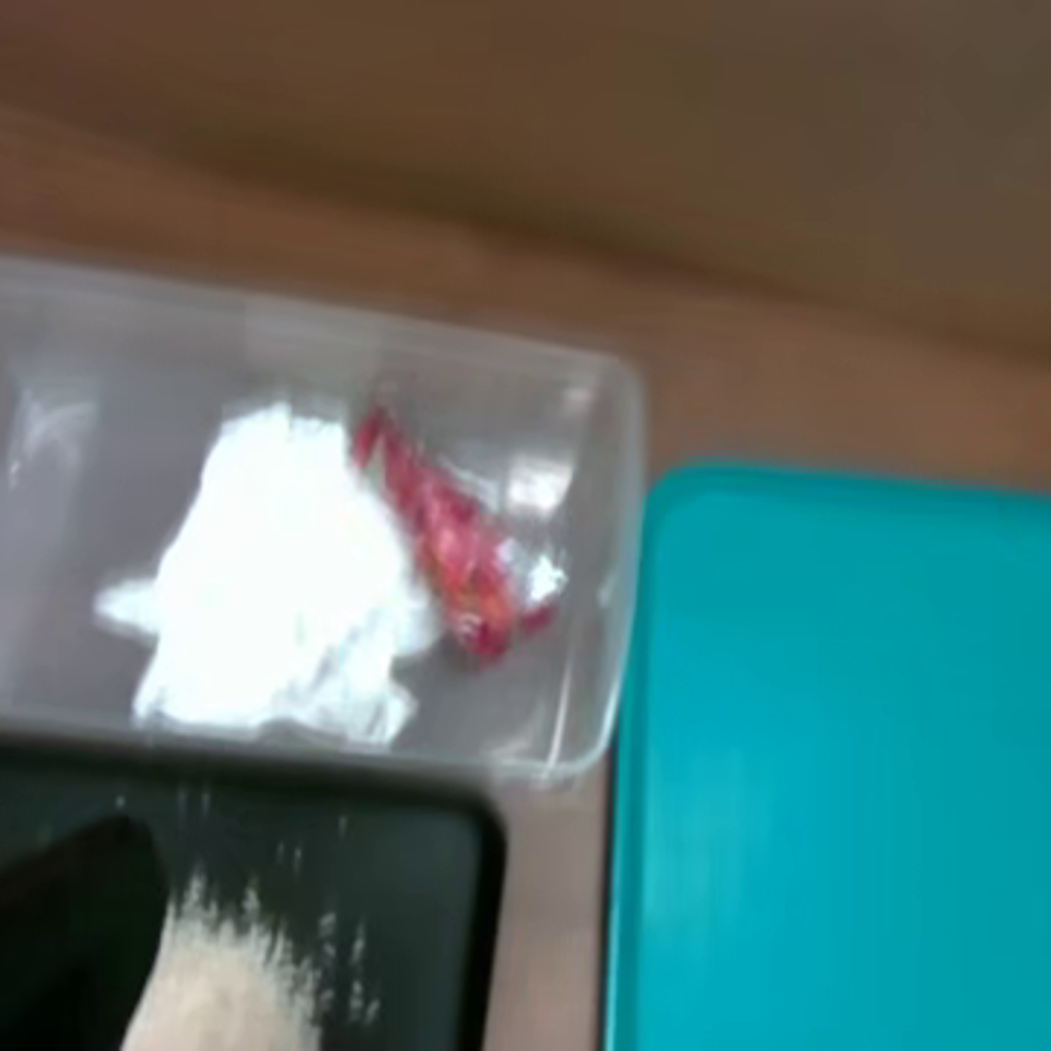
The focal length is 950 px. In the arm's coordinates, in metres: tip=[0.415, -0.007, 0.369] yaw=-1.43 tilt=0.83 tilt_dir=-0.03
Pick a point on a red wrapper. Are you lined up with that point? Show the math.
Red wrapper: at (491, 579)
Going straight down, the gripper lands at: (467, 876)
Offset right in the picture ~ 0.001 m
Offset up in the picture ~ 0.138 m
Picture right, in the arm's axes = (cos(yaw), sin(yaw)) = (cos(-1.43), sin(-1.43)) = (0.140, -0.990)
Picture up, in the arm's axes = (-sin(yaw), cos(yaw)) = (0.990, 0.140)
Move = offset right * picture right + offset up * picture up = 0.001 * (0.140, -0.990) + 0.138 * (0.990, 0.140) = (0.137, 0.018) m
Goal = tip + move = (0.415, -0.007) + (0.137, 0.018) = (0.552, 0.011) m
Length of the move = sqrt(0.137**2 + 0.018**2) = 0.138 m
Lined up (within 0.02 m)? 0.138 >= 0.02, so no
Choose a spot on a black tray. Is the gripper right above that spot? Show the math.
Black tray: at (363, 851)
Going straight down, the gripper lands at: (467, 876)
Offset right in the picture ~ -0.048 m
Offset up in the picture ~ 0.010 m
Picture right, in the arm's axes = (cos(yaw), sin(yaw)) = (cos(-1.43), sin(-1.43)) = (0.140, -0.990)
Picture up, in the arm's axes = (-sin(yaw), cos(yaw)) = (0.990, 0.140)
Move = offset right * picture right + offset up * picture up = -0.048 * (0.140, -0.990) + 0.010 * (0.990, 0.140) = (0.003, 0.049) m
Goal = tip + move = (0.415, -0.007) + (0.003, 0.049) = (0.418, 0.042) m
Length of the move = sqrt(0.003**2 + 0.049**2) = 0.049 m
Lined up (within 0.02 m)? 0.049 >= 0.02, so no
